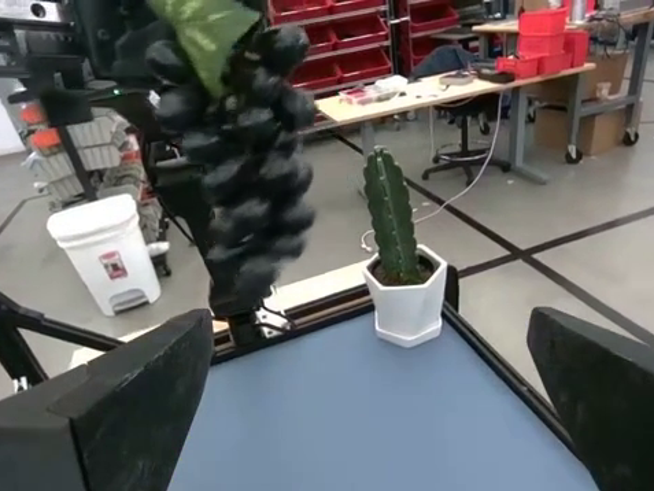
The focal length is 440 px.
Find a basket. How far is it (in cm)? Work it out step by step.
Position in the image: (359, 32)
Edges: (337, 35), (385, 27)
Size in the image = sqrt((385 - 337)^2 + (35 - 27)^2) = 49 px
Real size: about 53.7 cm
Depth = focal length * real size / size in the image = 440 * 53.7 / 49 = 482.2 cm
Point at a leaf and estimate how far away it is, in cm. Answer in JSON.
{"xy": [210, 22], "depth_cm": 18.2}
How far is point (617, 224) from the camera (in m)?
2.633
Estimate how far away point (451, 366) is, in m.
0.742
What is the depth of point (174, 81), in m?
0.191
